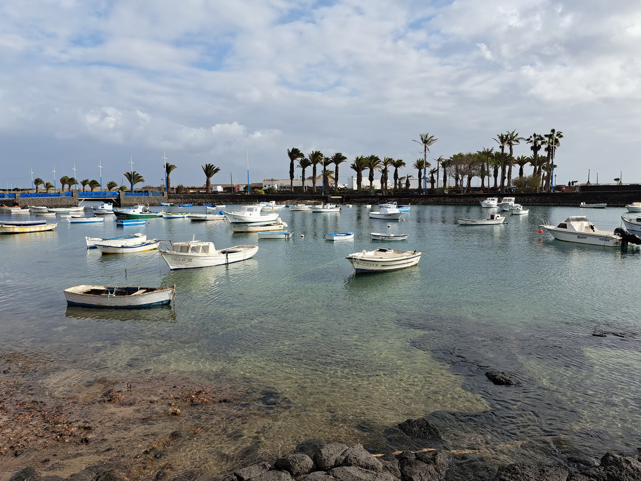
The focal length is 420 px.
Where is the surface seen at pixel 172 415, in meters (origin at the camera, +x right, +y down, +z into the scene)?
(-4.22, 4.97, 11.85)

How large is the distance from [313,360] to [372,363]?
2253 millimetres

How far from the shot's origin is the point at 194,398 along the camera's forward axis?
42.1ft

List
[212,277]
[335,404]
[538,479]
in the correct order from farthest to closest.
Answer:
[212,277], [335,404], [538,479]

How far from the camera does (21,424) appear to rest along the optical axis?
11.4 meters

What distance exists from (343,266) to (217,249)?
16658mm

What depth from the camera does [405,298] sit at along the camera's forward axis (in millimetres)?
25484

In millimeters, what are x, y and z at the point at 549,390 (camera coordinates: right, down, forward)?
(7437, 4875, 13547)

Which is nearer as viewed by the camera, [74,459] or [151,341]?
[74,459]

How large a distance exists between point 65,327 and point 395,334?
15.8 metres

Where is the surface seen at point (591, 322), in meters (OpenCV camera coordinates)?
(13.42, 4.04, 20.61)

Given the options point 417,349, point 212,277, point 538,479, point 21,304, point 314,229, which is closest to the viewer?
point 538,479

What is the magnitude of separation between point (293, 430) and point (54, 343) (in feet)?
41.9

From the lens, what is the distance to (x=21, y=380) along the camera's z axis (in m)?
14.3

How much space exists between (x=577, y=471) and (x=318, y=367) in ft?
27.7

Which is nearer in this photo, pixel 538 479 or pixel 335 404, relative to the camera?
pixel 538 479

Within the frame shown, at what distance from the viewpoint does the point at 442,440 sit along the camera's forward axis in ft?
35.4

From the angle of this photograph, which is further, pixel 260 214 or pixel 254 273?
pixel 260 214

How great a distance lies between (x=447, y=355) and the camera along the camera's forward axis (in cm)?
1647

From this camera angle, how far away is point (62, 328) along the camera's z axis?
19984 mm

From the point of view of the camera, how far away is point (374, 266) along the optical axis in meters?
31.2

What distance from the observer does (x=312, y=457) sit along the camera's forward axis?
9562 mm

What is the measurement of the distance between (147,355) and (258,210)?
51724 mm
